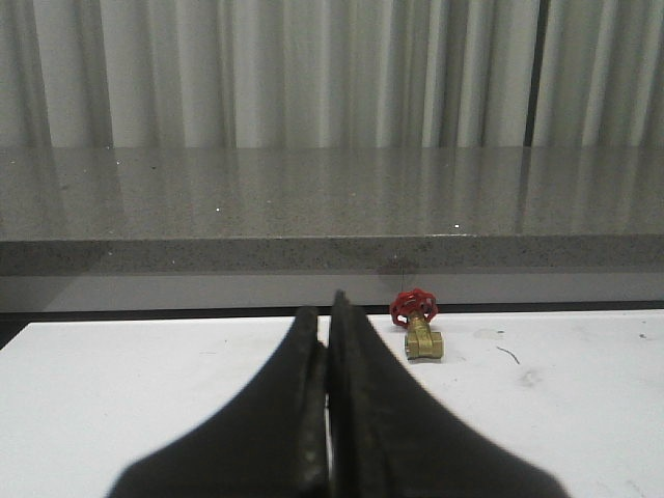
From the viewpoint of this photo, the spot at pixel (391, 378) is 0.086 metres away.
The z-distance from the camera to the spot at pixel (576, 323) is 0.565 metres.
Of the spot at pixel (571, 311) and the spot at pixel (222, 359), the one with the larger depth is the spot at pixel (571, 311).
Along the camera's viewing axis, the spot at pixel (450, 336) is 0.540 metres out.
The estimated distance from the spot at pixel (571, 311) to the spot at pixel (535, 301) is 0.039 metres.
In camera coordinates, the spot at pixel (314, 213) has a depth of 0.652 metres.
